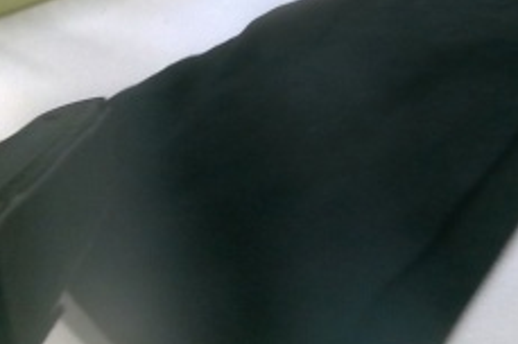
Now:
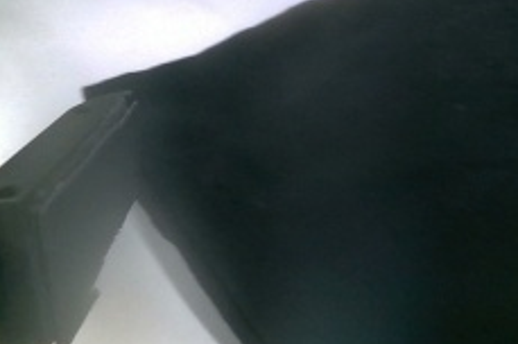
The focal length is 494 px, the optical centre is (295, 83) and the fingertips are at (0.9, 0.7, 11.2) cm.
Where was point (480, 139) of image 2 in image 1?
[329, 154]
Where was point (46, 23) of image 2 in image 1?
out of view
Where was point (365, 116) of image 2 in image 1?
[232, 147]
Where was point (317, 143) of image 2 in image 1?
[191, 175]
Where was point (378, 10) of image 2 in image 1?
[246, 59]
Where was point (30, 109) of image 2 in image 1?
out of view
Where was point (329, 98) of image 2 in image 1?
[201, 136]
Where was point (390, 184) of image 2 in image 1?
[252, 200]
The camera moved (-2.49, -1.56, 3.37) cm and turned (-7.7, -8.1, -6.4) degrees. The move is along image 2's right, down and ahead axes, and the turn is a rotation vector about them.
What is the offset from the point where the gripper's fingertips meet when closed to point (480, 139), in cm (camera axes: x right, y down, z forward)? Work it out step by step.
Match in image 1: (329, 154)
Lens distortion: small
Corrected for the turn = (329, 154) rotated by (7.7, 8.1, 6.4) degrees = (395, 95)
Shift in x = 395 − 480 = -85 px
Pixels from centre = 395 − 295 = 100 px
Depth = (focal length × move right − pixels from centre × move ahead) ÷ shift = (494 × (-2.49) − 100 × 3.37) ÷ (-85) = (-1230.06 − 337) ÷ (-85) = -1567.06 ÷ (-85) = 18.4 cm
Right of the camera = (x − centre x) × depth ÷ focal length = (480 − 295) × 18.4 ÷ 494 = 6.9 cm
Down from the camera = (y − centre y) × depth ÷ focal length = (139 − 83) × 18.4 ÷ 494 = 2.1 cm
Offset = (right, down, depth) − fingertips = (6.9, 2.1, 18.4) − (0.9, 0.7, 11.2) = (6.0, 1.4, 7.2) cm
Would closing now pinch that exact spot? no
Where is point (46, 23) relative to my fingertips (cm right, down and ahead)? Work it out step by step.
Match in image 1: out of view, so can't triangulate
Depth by eye ≈ 28.1 cm
Right of the camera = (x − centre x) × depth ÷ focal length = (46 − 295) × 28.1 ÷ 494 = -14.2 cm
Down from the camera = (y − centre y) × depth ÷ focal length = (23 − 83) × 28.1 ÷ 494 = -3.4 cm
Offset = (right, down, depth) − fingertips = (-14.2, -3.4, 28.1) − (0.9, 0.7, 11.2) = (-15.1, -4.1, 16.9) cm
Would closing now pinch that exact spot? no
